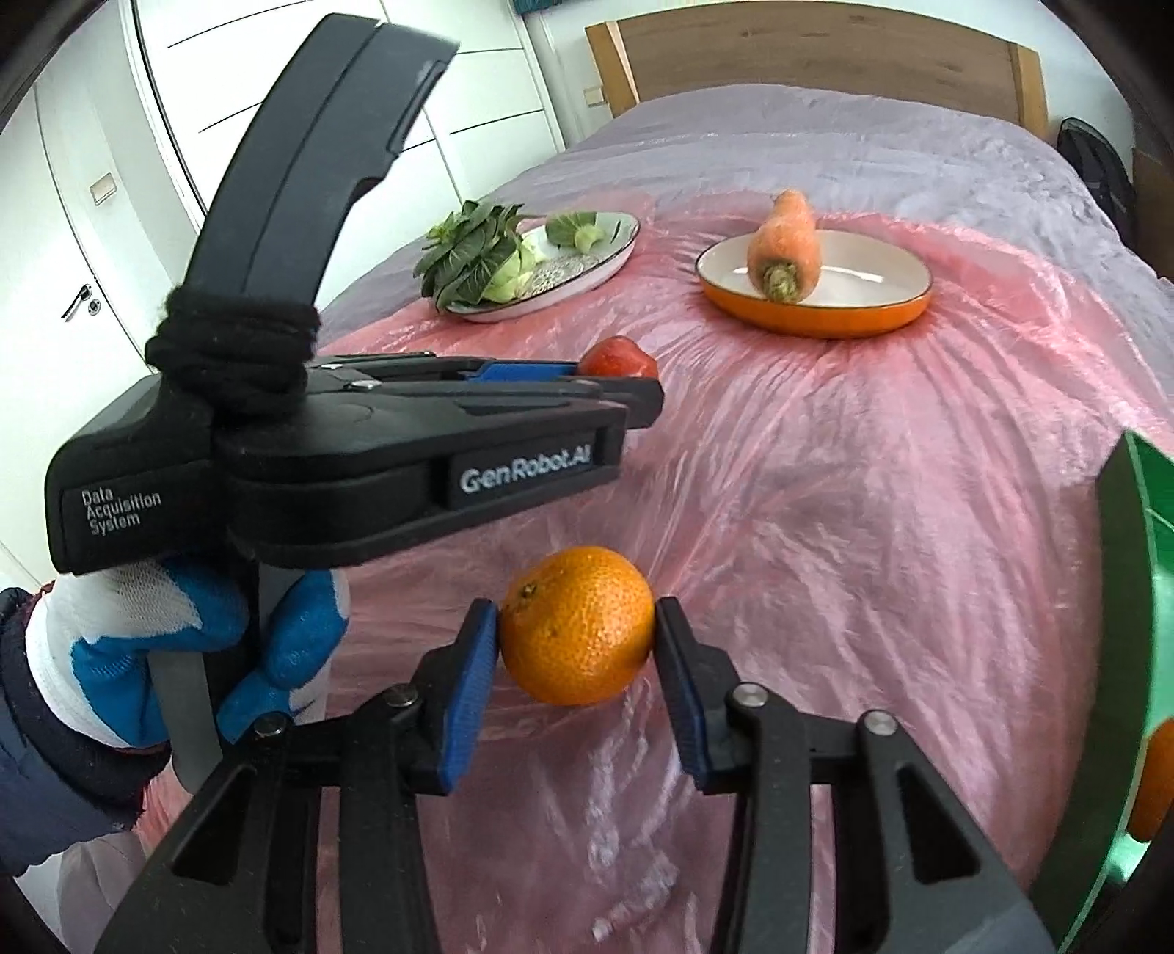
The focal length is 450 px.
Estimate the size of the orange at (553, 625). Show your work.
Actual span ~ 3.8 cm
Edge pixels: (499, 625), (653, 625)
Span in pixels = 653 - 499 = 154 px
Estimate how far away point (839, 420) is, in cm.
16.4
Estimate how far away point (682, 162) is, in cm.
56.9
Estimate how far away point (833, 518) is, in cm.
13.8
